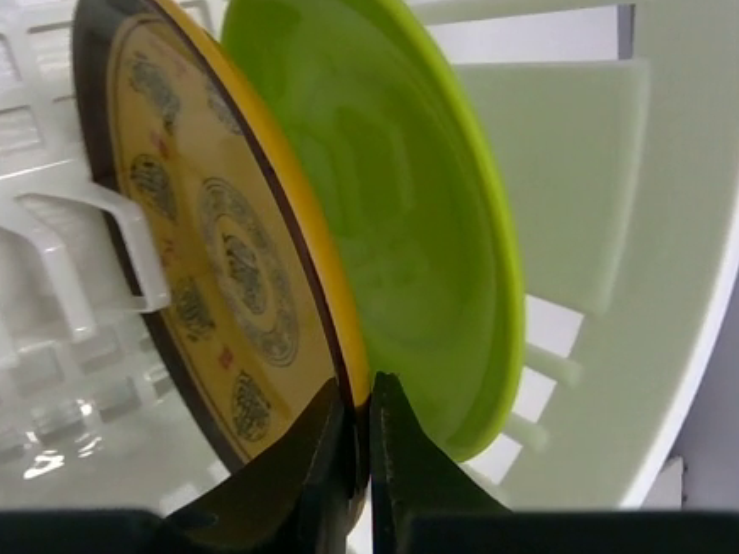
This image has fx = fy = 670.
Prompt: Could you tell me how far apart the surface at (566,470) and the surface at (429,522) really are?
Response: 167 millimeters

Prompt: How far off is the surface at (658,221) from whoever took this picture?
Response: 182 millimeters

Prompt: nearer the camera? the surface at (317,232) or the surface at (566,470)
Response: the surface at (317,232)

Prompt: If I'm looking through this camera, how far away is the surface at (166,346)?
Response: 230 millimeters

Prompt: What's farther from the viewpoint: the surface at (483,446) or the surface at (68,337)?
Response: the surface at (68,337)

